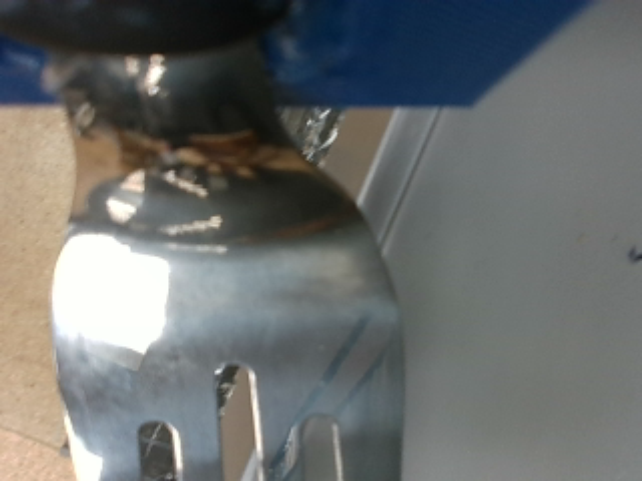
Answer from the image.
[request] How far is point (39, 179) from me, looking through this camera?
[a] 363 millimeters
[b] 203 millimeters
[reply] [a] 363 millimeters
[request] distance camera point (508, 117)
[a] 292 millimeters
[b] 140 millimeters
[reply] [b] 140 millimeters
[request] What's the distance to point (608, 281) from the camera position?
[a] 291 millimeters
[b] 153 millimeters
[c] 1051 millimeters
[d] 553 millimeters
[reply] [b] 153 millimeters
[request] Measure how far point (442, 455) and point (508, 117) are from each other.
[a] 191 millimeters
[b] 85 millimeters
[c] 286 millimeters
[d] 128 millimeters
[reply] [b] 85 millimeters
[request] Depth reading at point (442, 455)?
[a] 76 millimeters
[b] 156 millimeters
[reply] [b] 156 millimeters
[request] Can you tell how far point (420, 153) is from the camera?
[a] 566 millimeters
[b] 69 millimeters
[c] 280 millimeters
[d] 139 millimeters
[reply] [d] 139 millimeters
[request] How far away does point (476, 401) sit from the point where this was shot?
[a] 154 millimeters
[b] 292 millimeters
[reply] [a] 154 millimeters
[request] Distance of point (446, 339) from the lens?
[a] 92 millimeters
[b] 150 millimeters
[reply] [b] 150 millimeters
